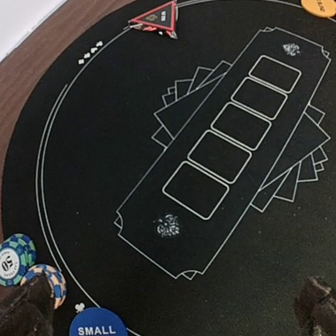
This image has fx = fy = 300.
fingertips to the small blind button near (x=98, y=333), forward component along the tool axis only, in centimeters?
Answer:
About 5.1 centimeters.
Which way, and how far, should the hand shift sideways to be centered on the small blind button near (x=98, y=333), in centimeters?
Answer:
5.7 centimeters to the left.
